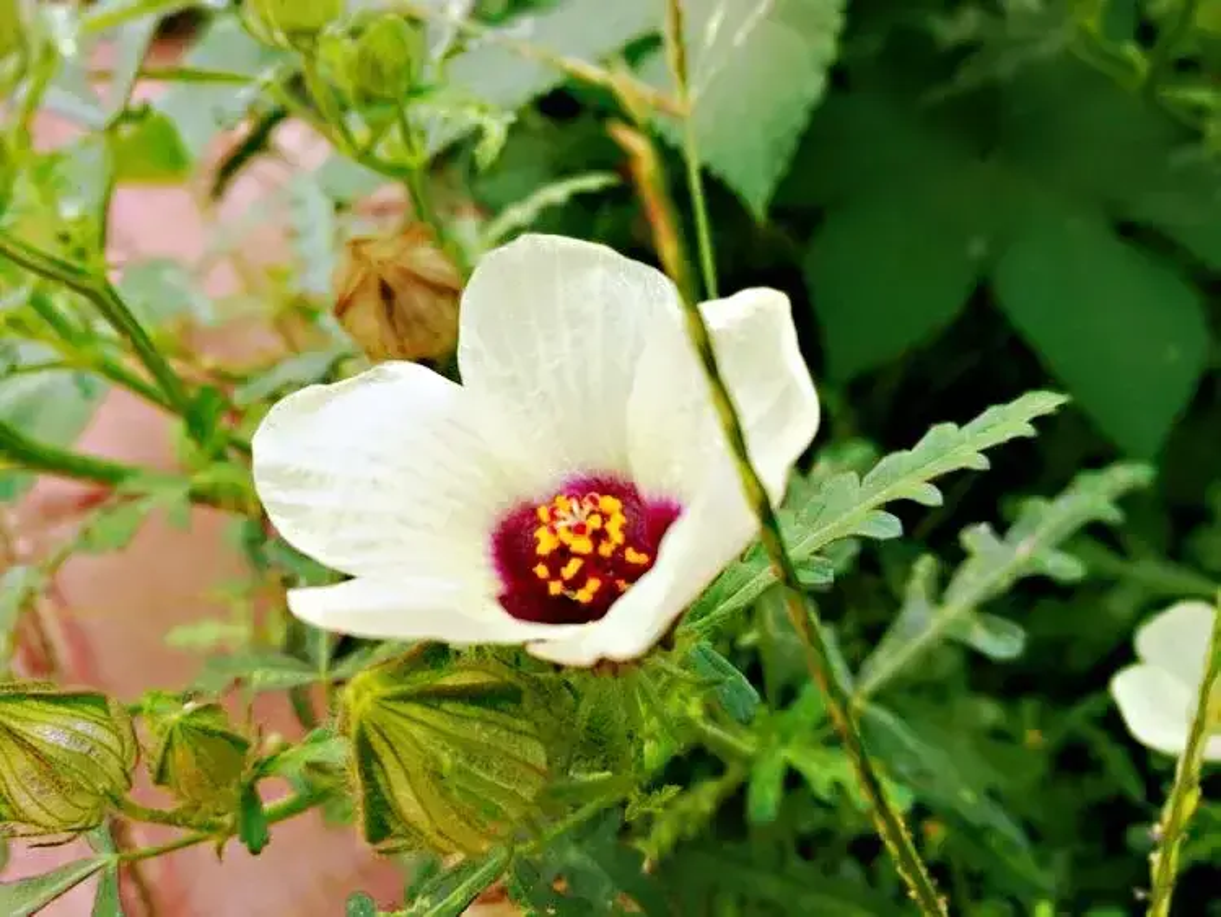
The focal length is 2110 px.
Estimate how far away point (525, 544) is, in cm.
20.7
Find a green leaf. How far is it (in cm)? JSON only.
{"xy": [878, 489], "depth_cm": 20.4}
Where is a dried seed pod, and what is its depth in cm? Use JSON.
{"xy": [399, 295], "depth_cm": 22.3}
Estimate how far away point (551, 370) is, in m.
0.201
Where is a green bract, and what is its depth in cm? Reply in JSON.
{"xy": [442, 754], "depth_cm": 18.8}
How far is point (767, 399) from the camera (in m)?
0.182
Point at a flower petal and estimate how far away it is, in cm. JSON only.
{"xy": [702, 463], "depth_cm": 19.1}
